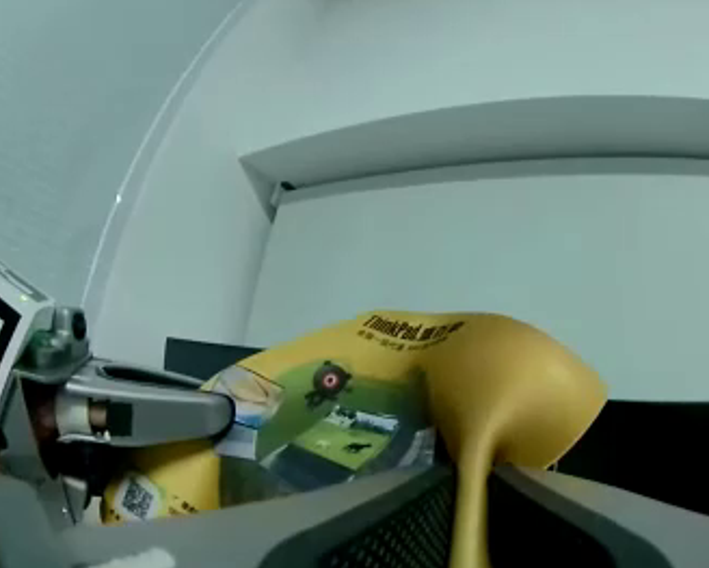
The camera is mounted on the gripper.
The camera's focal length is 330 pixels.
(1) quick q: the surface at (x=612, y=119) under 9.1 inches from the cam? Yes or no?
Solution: No.
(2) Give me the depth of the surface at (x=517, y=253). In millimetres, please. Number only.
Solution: 602
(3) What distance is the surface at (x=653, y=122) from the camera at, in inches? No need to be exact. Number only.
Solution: 17
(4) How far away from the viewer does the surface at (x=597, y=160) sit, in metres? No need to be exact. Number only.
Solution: 0.56
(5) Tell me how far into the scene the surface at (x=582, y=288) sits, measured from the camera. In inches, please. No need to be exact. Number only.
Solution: 20
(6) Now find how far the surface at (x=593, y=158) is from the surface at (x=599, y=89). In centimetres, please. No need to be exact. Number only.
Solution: 16
